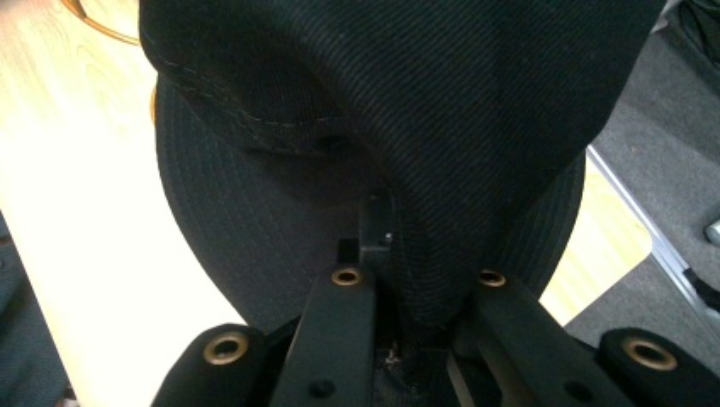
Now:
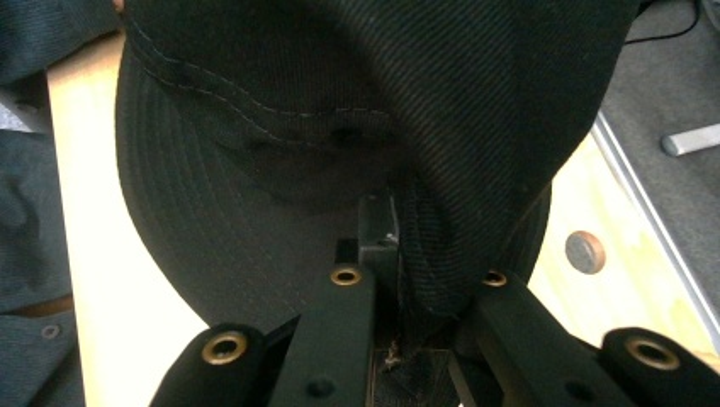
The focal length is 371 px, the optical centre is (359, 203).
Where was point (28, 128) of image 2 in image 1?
out of view
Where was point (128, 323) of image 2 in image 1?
[73, 245]
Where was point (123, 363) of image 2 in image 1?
[76, 280]
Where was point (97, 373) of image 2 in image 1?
[52, 294]
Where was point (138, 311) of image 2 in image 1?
[81, 232]
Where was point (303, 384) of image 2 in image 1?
on the gripper
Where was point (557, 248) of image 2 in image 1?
hidden
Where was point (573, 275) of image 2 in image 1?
hidden
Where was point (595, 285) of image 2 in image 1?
hidden
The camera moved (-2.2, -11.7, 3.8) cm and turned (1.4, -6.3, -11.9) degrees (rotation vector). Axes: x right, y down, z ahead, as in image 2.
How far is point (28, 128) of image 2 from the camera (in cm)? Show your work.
Match in image 1: out of view, so can't triangulate
Estimated depth ≈ 44.1 cm
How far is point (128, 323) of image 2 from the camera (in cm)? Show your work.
Match in image 1: (73, 245)
Lens distortion: small
With the camera's turn undone = (73, 245) rotated by (-1.4, 6.3, 11.9) degrees = (130, 199)
Disparity in y = 199 − 323 = -124 px
Pixels from centre = 199 − 203 = -4 px
Depth = (focal length × move down − pixels from centre × move ahead) ÷ disparity = (371 × (-11.7) − (-4) × 3.8) ÷ (-124) = (-4340.7 − (-15.2)) ÷ (-124) = -4325.5 ÷ (-124) = 34.9 cm
